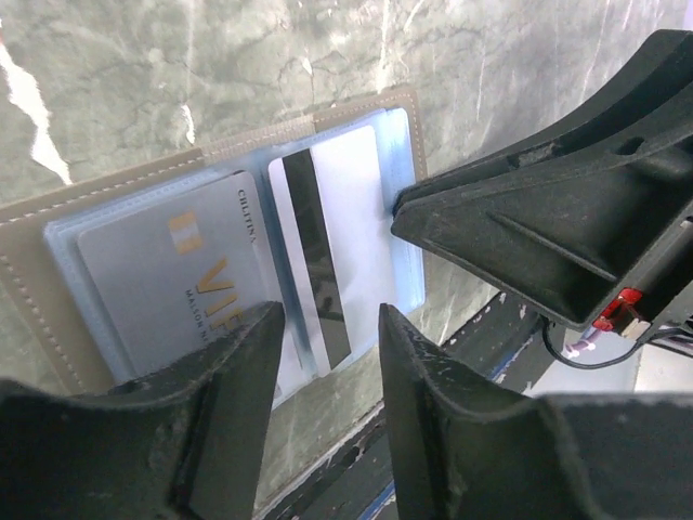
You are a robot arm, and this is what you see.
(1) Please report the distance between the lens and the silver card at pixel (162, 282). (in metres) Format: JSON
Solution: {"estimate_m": 0.120}
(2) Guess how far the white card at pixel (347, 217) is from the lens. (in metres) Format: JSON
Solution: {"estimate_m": 0.159}
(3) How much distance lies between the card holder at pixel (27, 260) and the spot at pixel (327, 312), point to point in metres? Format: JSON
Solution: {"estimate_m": 0.095}
